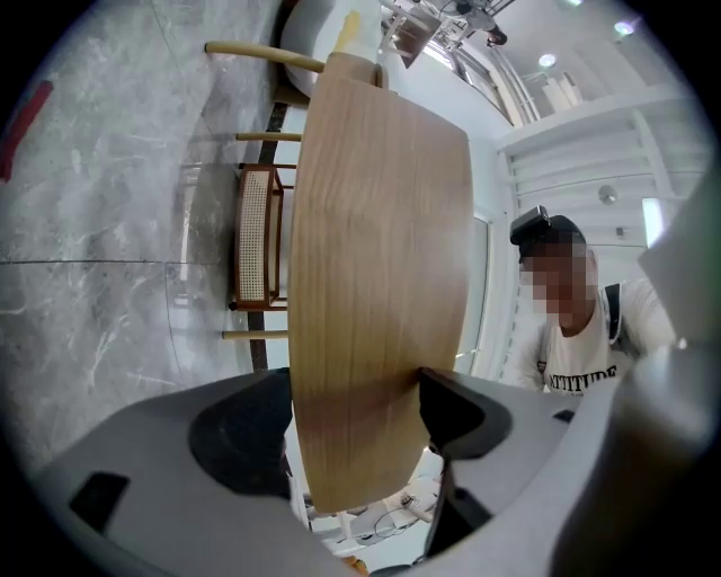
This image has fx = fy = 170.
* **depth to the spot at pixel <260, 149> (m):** 0.84
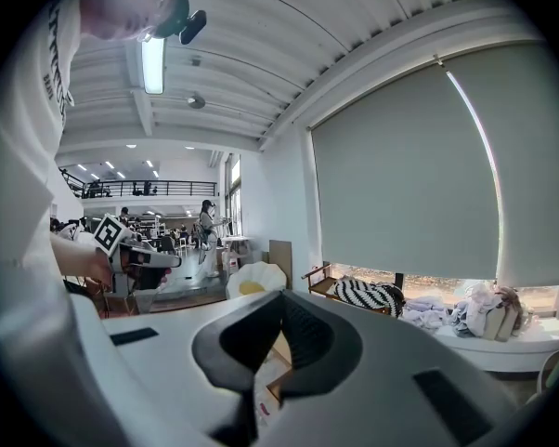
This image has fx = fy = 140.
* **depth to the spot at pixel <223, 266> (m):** 2.87
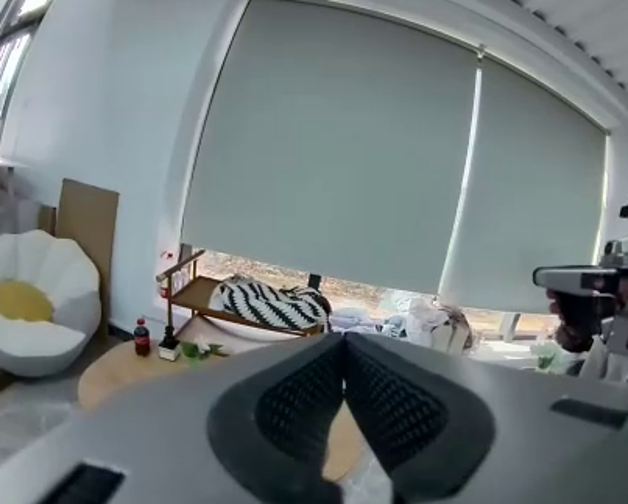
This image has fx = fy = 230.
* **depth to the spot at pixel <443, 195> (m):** 1.31
